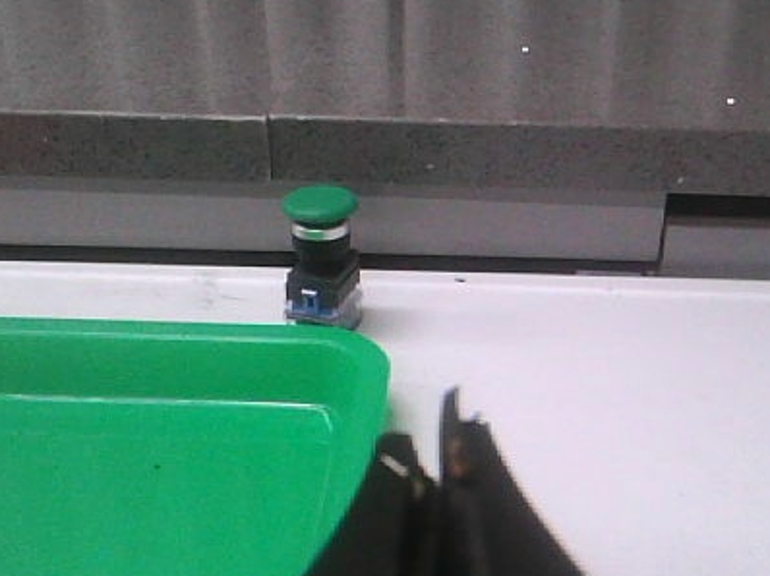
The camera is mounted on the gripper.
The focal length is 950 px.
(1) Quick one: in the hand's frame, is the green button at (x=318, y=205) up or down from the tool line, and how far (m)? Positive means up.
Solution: -0.074
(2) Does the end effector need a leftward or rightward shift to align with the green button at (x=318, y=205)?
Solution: left
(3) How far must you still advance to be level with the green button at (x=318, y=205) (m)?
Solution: 0.339
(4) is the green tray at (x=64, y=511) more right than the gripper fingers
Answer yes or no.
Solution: no
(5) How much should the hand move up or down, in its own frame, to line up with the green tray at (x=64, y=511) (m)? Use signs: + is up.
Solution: -0.157
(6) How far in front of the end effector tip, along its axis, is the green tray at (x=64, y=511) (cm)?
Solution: 21.2
